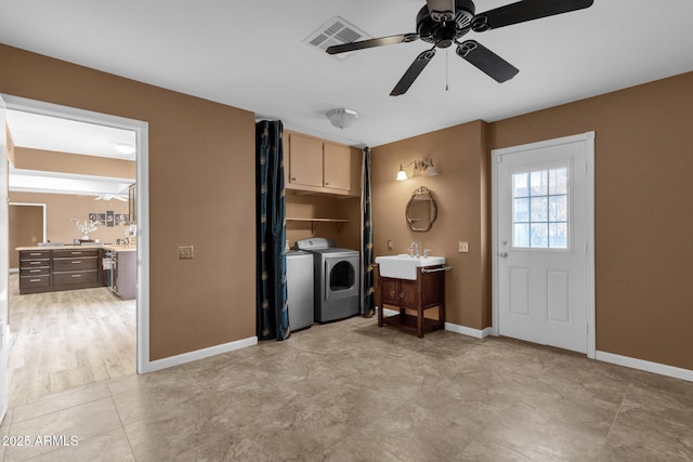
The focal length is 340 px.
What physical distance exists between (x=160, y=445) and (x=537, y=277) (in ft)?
11.9

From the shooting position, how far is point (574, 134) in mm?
3373

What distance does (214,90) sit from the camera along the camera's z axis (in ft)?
10.2

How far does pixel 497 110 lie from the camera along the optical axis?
3.64 meters

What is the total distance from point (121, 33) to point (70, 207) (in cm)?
1001

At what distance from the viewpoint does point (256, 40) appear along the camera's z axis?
2.31 m

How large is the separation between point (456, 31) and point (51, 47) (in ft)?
8.90

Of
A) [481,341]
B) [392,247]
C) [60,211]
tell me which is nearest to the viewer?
[481,341]

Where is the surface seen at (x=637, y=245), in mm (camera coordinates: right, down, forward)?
(2574, 125, 3014)

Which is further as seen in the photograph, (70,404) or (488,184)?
(488,184)

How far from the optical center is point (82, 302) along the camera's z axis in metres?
5.94

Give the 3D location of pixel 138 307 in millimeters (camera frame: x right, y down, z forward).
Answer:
(-1783, 658, 2912)

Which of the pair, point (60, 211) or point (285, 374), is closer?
point (285, 374)

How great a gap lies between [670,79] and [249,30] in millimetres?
3407

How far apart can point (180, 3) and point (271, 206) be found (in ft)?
7.15

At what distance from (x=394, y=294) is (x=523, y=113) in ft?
8.26

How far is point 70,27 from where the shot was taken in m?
2.17

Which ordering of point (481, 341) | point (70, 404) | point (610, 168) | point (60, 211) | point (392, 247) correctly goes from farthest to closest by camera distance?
point (60, 211) > point (392, 247) > point (481, 341) > point (610, 168) > point (70, 404)

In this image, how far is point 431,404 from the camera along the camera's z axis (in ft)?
7.86

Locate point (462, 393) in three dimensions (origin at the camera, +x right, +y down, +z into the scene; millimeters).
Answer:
(874, 1220, 2557)

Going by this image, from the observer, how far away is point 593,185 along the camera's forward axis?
325 cm

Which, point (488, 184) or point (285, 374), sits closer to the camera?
point (285, 374)

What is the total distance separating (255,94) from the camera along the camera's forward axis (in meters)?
3.22
